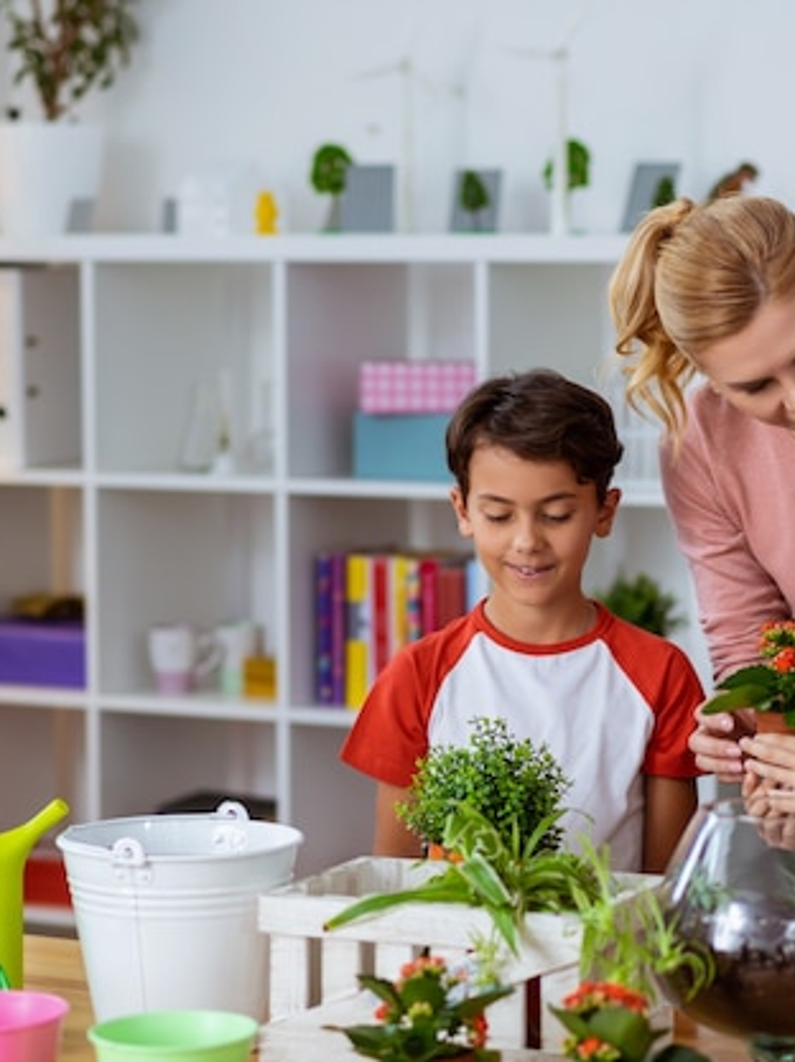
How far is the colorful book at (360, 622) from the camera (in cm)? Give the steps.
Edge pixels: (359, 553), (358, 707)
True span ≈ 26.9 cm
Span in the image = √((359 − 358)² + (707 − 553)²) = 154 px
Focal length ≈ 2290 px
Depth = focal length × true span ÷ span in the image = 2290 × 26.9 ÷ 154 = 400.0 cm
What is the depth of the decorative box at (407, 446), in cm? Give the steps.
Edge pixels: (352, 446), (445, 446)
True span ≈ 16.0 cm
Span in the image = 445 − 352 = 93 px
Depth = focal length × true span ÷ span in the image = 2290 × 16.0 ÷ 93 = 394.0 cm
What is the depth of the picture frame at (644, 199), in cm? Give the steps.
Edge pixels: (646, 161), (629, 232)
True span ≈ 12.3 cm
Span in the image = √((646 − 629)² + (232 − 161)²) = 73 px
Depth = focal length × true span ÷ span in the image = 2290 × 12.3 ÷ 73 = 385.8 cm
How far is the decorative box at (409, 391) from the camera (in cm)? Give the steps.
Edge pixels: (358, 386), (475, 384)
True span ≈ 20.1 cm
Span in the image = √((475 − 358)² + (386 − 384)²) = 117 px
Depth = focal length × true span ÷ span in the image = 2290 × 20.1 ÷ 117 = 393.4 cm
